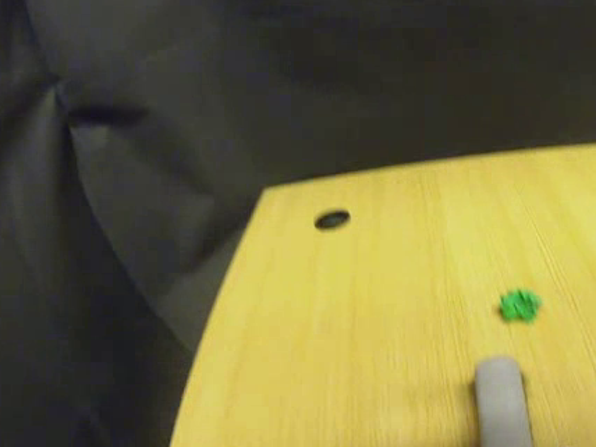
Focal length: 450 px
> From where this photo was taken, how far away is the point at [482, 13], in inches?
The depth is 20.0 inches.
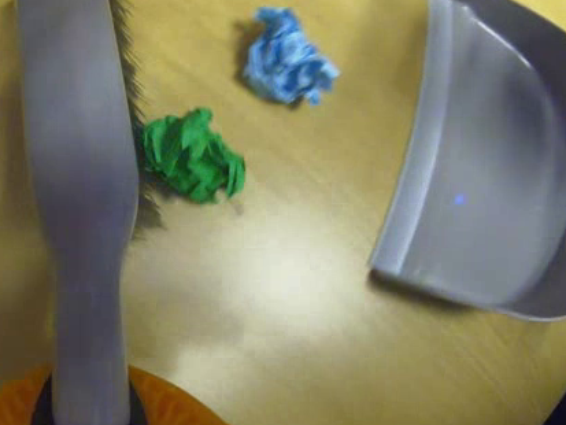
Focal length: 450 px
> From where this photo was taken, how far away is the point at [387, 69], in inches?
The depth is 9.3 inches.
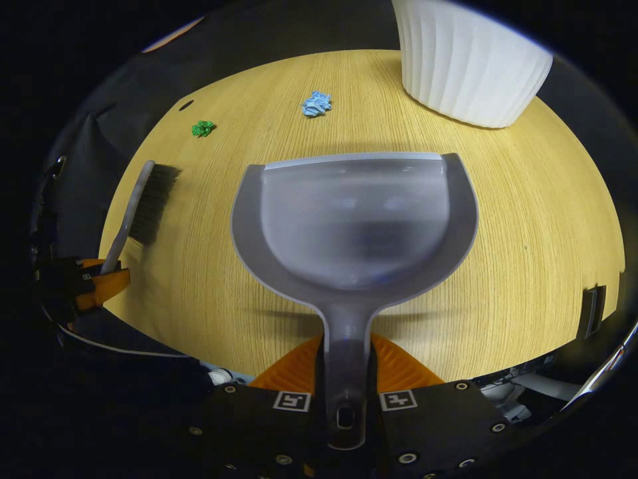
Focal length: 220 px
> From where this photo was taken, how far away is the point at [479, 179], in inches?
The depth is 6.8 inches.
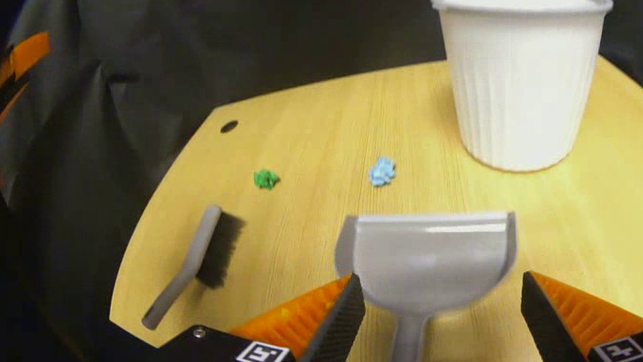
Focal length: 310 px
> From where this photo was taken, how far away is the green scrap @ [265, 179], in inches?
The depth is 19.2 inches.
